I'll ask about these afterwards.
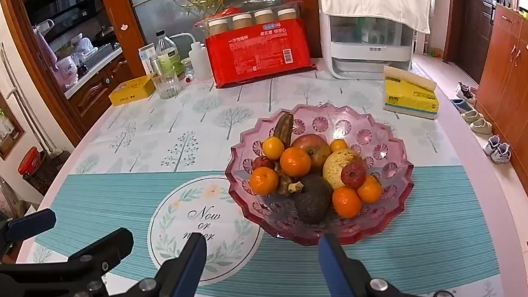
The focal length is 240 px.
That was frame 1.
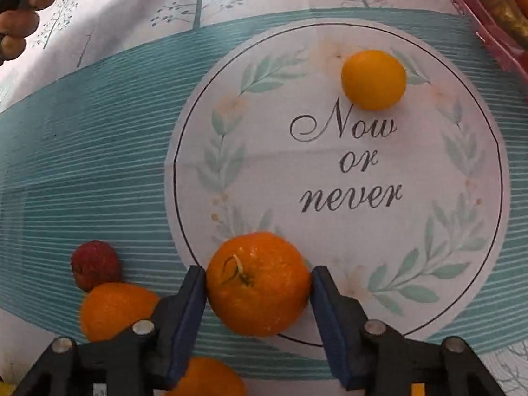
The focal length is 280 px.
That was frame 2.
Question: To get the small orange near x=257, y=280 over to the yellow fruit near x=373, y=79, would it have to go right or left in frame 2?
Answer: right

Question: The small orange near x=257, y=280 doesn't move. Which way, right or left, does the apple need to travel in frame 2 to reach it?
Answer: right

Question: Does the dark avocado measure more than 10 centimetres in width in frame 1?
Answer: No

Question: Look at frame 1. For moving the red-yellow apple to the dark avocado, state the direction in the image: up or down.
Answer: down

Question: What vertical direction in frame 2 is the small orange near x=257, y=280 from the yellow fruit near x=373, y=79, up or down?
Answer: down

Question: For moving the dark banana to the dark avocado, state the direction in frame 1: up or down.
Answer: down

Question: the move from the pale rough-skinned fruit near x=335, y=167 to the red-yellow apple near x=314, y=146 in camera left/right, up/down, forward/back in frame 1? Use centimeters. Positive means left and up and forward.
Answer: [2.3, 3.4, 3.7]

